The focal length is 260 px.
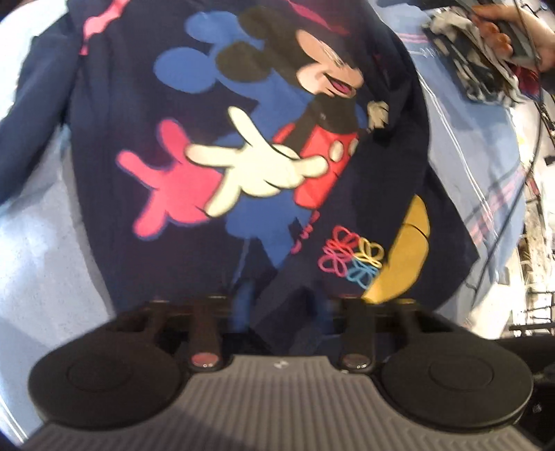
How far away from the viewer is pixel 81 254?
13.3cm

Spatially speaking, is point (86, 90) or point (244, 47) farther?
point (244, 47)

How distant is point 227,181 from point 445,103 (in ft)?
1.288

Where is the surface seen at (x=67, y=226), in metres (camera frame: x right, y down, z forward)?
(-0.142, -0.001, 0.132)

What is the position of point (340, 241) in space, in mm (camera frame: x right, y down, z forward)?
(48, 11, 198)

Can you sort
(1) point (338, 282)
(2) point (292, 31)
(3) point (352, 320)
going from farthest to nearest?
(2) point (292, 31) > (1) point (338, 282) > (3) point (352, 320)

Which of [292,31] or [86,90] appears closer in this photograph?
[86,90]

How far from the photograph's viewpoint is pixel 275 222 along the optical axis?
18.8 centimetres

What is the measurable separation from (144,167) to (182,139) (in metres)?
0.035

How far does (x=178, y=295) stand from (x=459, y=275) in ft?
0.918

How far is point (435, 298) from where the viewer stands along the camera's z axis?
22.3 centimetres

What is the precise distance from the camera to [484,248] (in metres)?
0.300

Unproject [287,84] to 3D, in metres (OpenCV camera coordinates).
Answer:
(0.008, -0.135, 0.222)

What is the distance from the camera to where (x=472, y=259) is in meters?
0.251

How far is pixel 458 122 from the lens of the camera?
341mm

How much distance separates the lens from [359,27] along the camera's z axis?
0.881ft

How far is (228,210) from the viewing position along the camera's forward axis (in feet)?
0.577

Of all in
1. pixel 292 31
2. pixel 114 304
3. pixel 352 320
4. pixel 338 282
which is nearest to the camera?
pixel 352 320

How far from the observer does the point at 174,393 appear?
4.5cm

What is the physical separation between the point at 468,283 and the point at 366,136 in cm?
23.0

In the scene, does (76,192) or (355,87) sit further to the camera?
(355,87)

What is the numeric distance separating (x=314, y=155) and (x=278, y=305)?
125 millimetres

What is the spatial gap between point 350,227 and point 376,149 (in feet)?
0.305
